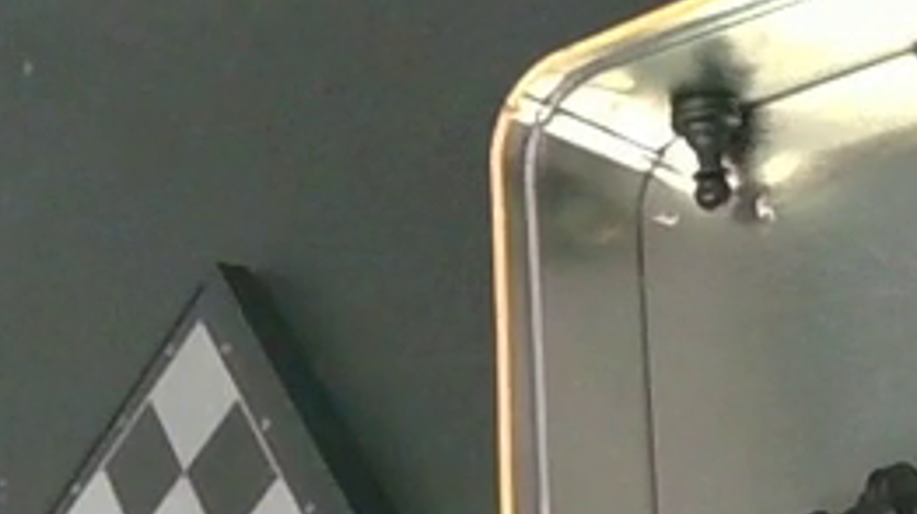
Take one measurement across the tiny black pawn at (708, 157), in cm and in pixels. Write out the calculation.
Actual span: about 2.6 cm
Edges: (708, 89), (708, 208)
Span in pixels = 208 - 89 = 119 px
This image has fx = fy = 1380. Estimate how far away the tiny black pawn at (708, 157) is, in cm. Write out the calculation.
Distance = focal length * actual span / span in pixels = 1380 * 2.6 / 119 = 30.2 cm
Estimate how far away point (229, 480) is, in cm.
39.5
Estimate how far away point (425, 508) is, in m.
0.362
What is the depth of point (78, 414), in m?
0.483
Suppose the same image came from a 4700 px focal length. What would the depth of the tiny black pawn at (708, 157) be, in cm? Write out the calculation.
Distance = focal length * actual span / span in pixels = 4700 * 2.6 / 119 = 102.7 cm
